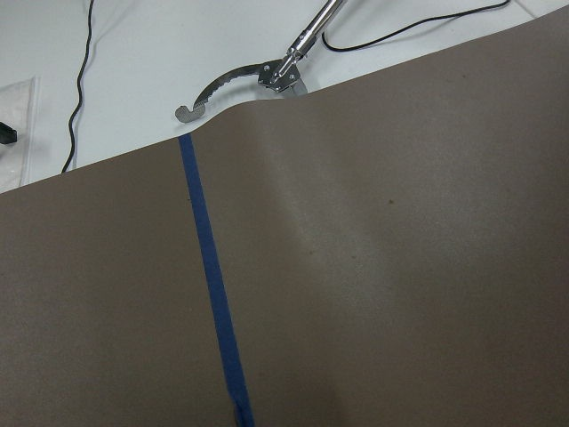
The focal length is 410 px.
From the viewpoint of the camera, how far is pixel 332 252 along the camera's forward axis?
0.25 m

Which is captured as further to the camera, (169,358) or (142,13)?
(142,13)

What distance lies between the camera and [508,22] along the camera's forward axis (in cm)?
49.4

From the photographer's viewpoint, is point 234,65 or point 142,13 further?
point 142,13

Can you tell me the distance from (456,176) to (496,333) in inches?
3.97

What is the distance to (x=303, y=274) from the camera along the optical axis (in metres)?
0.25

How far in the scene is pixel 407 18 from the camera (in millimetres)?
525

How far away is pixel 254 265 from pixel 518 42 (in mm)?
267

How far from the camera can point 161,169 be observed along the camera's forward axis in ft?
1.02

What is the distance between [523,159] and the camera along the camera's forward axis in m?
0.27

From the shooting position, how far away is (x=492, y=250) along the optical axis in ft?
0.78

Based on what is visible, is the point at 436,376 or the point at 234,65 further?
the point at 234,65

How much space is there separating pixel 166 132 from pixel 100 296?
0.27m

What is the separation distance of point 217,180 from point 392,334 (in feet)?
0.52

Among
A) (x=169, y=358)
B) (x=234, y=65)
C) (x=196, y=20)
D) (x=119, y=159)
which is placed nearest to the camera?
(x=169, y=358)

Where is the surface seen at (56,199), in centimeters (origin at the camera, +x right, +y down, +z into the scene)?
(-17.2, -1.2, 31.1)

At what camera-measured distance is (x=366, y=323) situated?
0.23 m

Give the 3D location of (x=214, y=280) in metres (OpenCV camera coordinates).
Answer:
(-0.043, 0.040, 0.255)

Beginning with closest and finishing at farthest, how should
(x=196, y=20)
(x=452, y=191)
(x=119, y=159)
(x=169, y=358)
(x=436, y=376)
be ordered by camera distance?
(x=436, y=376)
(x=169, y=358)
(x=452, y=191)
(x=119, y=159)
(x=196, y=20)

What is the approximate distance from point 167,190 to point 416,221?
6.80 inches

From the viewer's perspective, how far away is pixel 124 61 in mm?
561

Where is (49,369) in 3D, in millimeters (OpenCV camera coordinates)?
(-139, 91, 243)

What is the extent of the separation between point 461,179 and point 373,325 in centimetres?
11.2
